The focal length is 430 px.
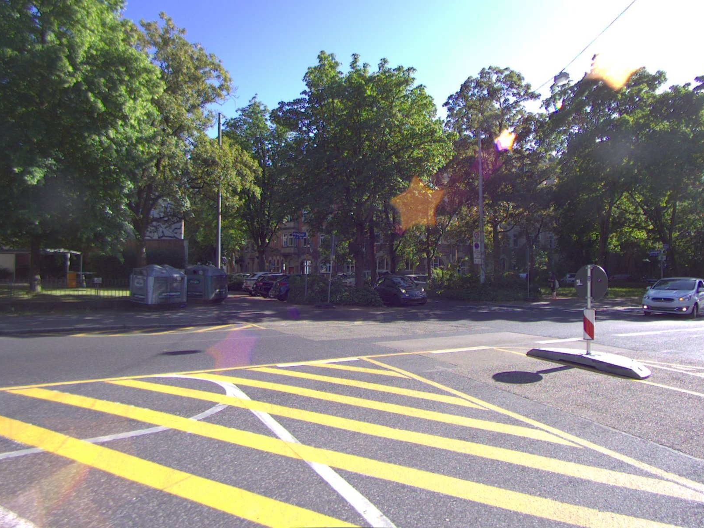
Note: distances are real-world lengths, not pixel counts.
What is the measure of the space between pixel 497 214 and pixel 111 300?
23.4 meters

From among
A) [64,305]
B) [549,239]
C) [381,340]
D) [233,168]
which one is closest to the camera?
[381,340]

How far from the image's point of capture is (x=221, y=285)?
741 inches

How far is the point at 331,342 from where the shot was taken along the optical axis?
899 centimetres

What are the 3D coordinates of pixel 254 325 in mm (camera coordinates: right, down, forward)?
(-2779, 1705, 12325)

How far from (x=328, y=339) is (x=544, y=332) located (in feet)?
17.5

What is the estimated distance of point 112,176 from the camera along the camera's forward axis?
1654 centimetres

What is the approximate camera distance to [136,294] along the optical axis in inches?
626

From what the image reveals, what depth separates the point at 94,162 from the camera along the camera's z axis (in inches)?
635

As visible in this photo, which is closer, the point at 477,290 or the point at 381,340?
the point at 381,340

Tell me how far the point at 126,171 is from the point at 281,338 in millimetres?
11186

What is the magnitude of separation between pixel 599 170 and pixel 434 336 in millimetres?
20103

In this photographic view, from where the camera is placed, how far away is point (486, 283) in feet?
85.9

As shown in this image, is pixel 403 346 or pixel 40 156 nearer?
pixel 403 346

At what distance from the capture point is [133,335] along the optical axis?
10.1 m

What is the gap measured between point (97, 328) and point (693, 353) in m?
13.7

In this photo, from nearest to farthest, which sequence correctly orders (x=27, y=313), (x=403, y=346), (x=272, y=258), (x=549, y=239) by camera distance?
(x=403, y=346), (x=27, y=313), (x=549, y=239), (x=272, y=258)

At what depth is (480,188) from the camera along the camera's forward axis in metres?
29.0

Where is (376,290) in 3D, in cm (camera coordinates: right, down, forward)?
(123, 128, 2187)

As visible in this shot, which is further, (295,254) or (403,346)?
(295,254)

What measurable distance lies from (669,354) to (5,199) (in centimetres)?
1894

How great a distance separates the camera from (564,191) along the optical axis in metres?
26.6

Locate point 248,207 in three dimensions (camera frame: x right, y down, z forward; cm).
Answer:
(-853, -447, 3561)
